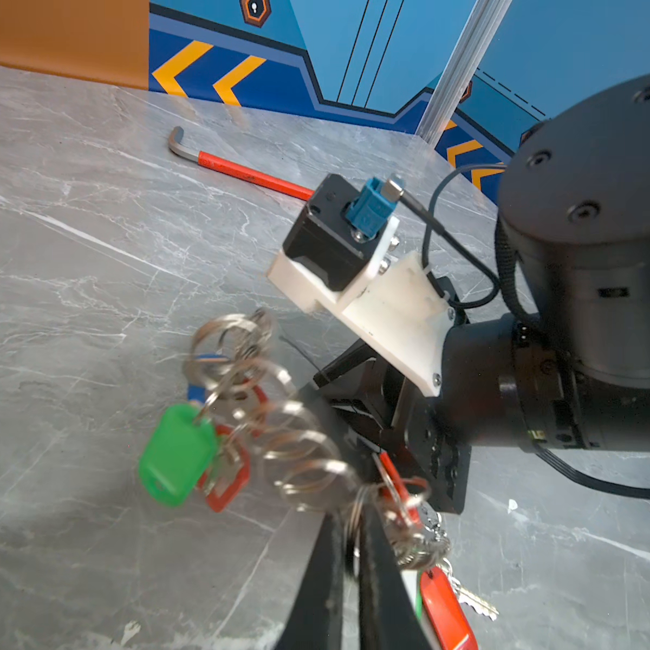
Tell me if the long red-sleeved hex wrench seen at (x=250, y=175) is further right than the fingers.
Nope

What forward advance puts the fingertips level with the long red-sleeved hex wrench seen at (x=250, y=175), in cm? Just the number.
37.4

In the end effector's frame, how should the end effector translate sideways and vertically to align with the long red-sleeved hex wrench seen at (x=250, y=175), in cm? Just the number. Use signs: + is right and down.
(-10.9, -3.8)

